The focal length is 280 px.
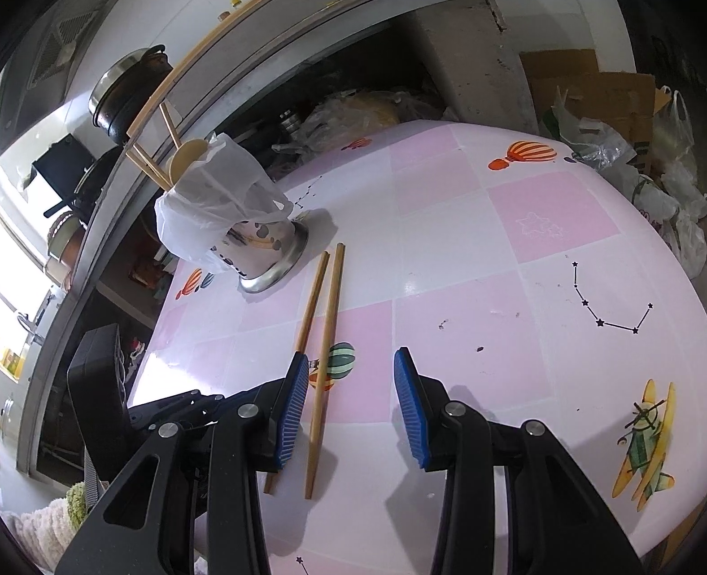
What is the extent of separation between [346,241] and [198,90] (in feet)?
1.070

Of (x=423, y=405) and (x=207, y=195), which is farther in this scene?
(x=207, y=195)

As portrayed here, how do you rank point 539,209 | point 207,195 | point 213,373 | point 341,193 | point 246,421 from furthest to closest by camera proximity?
point 341,193, point 213,373, point 207,195, point 539,209, point 246,421

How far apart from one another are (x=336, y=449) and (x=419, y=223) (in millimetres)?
205

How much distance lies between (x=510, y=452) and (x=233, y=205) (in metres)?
0.281

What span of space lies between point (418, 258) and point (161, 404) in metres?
0.244

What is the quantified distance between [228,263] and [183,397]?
172 mm

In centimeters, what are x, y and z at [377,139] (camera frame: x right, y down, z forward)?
(4.0, -24.6, 41.4)

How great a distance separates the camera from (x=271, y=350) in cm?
25.3

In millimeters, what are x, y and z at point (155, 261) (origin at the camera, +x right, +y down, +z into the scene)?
(-900, -121, 1018)

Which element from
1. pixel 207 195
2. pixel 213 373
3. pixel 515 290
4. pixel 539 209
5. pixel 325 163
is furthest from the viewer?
pixel 325 163

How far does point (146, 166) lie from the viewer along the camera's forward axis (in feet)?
0.776

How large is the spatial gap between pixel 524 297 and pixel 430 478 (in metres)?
0.126

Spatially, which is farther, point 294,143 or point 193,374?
point 294,143

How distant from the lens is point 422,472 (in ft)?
0.421

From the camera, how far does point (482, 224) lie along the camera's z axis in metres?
0.210

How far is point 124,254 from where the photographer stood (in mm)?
906

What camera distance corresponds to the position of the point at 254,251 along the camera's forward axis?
0.970 ft

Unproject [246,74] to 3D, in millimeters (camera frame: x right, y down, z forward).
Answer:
(-155, -312, 292)

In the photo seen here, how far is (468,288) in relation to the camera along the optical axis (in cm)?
18.5

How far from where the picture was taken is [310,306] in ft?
0.838

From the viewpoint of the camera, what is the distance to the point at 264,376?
0.236 metres

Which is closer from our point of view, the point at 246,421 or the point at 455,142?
the point at 246,421
